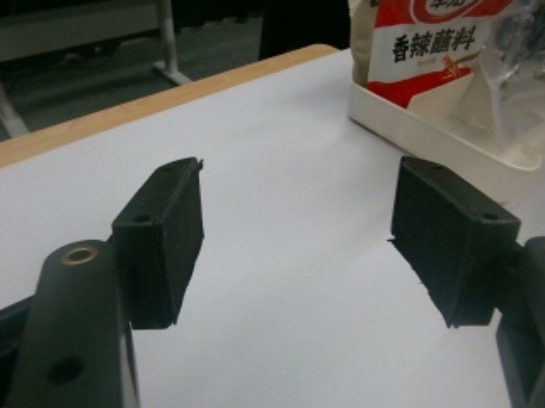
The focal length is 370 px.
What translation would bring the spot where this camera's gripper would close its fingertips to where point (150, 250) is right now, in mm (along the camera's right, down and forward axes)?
(-31, 14, -31)

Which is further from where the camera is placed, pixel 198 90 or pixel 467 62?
pixel 198 90

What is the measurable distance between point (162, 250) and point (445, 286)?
0.213 feet

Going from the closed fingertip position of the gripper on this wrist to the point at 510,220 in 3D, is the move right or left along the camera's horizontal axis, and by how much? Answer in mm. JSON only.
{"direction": "right", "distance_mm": 44}

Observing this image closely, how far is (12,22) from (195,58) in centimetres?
88.4

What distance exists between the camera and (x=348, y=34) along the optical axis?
1.28 meters

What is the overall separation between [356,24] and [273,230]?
24.2 cm

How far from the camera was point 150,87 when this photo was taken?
1816mm

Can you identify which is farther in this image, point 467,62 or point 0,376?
point 467,62

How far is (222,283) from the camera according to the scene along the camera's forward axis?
0.28 m

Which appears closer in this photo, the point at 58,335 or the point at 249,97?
the point at 58,335

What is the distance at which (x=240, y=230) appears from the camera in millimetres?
318

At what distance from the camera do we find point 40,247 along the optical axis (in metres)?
0.29

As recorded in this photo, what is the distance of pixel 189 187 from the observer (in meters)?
0.10

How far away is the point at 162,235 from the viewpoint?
76 millimetres

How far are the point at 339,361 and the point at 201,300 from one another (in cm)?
10.4

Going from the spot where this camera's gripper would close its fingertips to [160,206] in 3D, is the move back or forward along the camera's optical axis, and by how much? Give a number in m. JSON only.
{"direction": "back", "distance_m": 0.026}

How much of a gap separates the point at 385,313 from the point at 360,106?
254mm

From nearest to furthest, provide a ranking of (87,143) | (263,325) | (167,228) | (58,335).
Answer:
(58,335)
(167,228)
(263,325)
(87,143)

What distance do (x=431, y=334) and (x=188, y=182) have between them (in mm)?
235

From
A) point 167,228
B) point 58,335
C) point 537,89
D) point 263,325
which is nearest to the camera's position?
point 58,335

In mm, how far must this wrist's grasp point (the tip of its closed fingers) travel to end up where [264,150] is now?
302

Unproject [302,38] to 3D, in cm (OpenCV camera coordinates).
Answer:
(11.3, -62.8, 139.4)

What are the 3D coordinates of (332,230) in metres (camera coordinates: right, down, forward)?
(0.053, 0.023, 0.326)

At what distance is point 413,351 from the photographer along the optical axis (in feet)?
0.82

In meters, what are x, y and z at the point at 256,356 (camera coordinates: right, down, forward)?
(-0.011, 0.099, 0.240)

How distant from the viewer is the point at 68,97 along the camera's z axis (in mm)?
1688
